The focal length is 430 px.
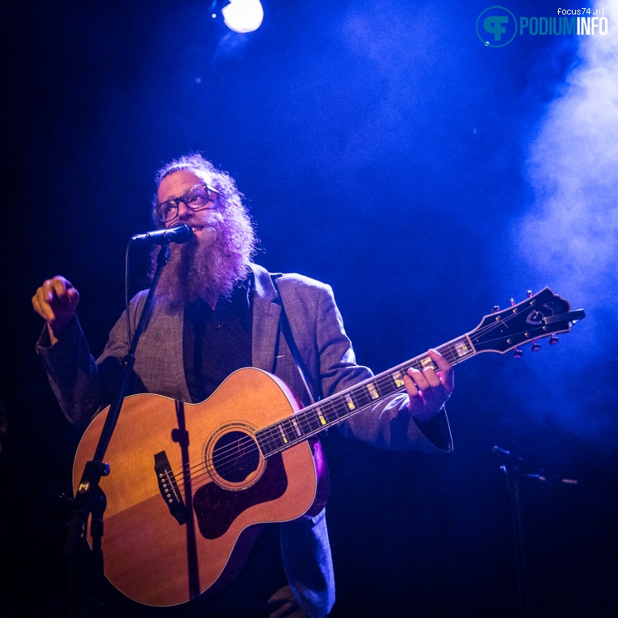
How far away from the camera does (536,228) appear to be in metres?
4.04

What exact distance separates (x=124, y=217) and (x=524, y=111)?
13.2 feet

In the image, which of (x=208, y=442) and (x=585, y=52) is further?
(x=585, y=52)

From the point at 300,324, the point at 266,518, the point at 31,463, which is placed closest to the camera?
the point at 266,518

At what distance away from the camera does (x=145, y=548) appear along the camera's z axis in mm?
2146

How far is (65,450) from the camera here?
3.91m

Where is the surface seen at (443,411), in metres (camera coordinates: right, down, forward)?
(0.72, 0.55, 2.28)

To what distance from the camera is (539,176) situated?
4.08m

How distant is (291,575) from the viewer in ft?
7.36

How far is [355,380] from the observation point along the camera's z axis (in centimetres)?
256

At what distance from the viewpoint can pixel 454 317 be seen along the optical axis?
161 inches

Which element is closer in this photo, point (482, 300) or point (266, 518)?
point (266, 518)

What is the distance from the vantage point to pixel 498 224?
4.13 meters

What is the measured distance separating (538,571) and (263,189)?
446 centimetres

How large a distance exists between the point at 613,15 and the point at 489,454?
4.26 m

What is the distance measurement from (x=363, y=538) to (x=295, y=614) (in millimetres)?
1637

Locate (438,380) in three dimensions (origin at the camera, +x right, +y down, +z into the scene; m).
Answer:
(0.64, 0.36, 2.12)

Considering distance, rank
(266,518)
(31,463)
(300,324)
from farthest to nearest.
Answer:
(31,463), (300,324), (266,518)

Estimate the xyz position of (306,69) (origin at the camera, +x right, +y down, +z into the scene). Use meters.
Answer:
(-0.02, -2.44, 4.35)

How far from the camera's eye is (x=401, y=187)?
4258 millimetres

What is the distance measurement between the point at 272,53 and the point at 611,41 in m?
3.23

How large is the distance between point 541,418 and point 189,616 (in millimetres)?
3453

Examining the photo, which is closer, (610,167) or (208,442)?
(208,442)
